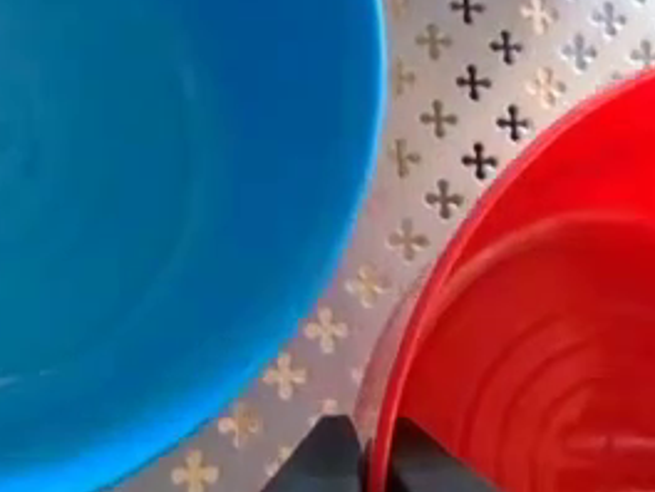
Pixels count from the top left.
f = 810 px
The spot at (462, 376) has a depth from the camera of 13.5 cm.
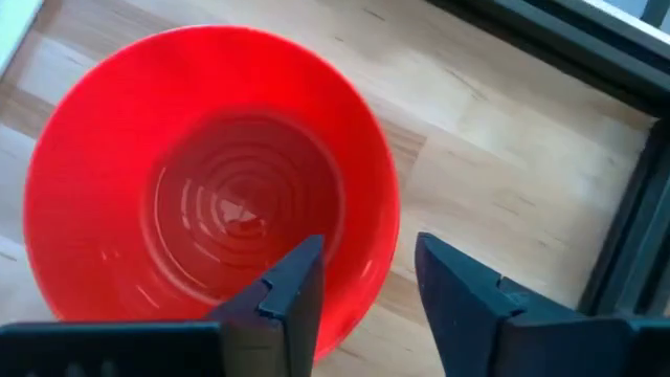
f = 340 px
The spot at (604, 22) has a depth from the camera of 15.1 cm.
